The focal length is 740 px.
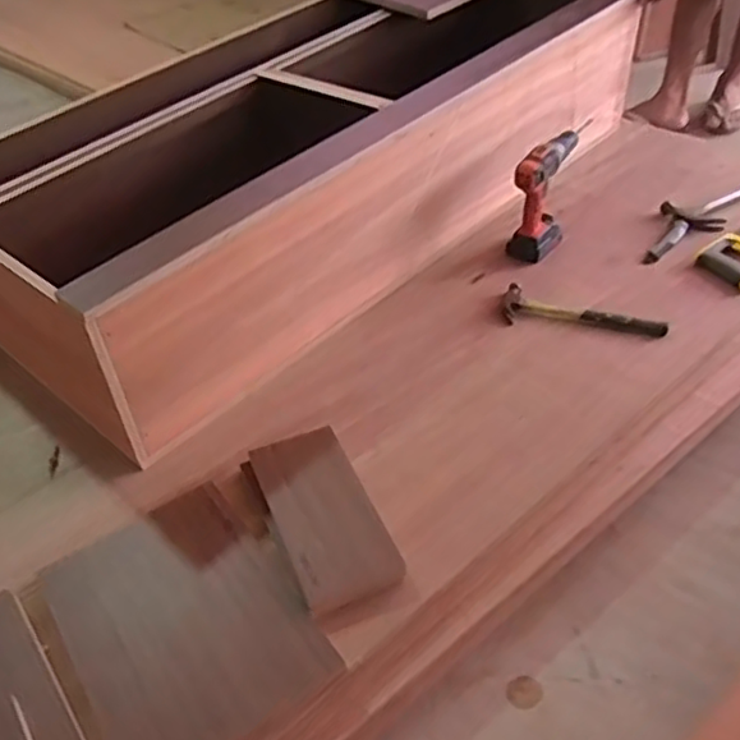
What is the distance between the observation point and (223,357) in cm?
124.3

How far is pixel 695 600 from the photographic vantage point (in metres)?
1.140

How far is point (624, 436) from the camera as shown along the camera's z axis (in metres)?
1.252

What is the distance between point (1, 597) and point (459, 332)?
0.910 metres

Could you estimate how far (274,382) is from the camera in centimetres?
134.0

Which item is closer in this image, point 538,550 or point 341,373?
point 538,550

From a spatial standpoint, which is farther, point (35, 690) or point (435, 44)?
point (435, 44)

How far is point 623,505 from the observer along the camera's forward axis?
1.183 meters

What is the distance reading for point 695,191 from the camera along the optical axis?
1.765 meters

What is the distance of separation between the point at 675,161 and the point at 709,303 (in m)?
0.552

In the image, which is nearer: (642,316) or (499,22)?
(642,316)

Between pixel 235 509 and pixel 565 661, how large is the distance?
0.526m

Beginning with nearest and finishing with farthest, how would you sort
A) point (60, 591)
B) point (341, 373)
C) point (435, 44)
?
point (60, 591), point (341, 373), point (435, 44)

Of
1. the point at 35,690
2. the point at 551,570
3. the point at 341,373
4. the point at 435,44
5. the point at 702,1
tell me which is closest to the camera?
the point at 35,690

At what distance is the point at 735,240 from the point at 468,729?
110.3cm

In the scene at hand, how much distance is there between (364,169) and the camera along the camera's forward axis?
4.377 feet

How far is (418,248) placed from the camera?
5.239ft

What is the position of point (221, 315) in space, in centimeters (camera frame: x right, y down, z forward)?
(-24.5, -9.0, 120.5)

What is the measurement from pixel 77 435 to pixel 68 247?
0.532m

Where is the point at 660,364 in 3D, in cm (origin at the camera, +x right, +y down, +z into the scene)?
(49.3, -0.6, 134.1)

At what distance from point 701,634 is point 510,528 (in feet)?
0.964

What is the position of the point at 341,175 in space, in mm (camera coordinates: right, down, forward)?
(-52, -331, 1292)

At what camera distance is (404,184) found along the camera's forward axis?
57.19 inches
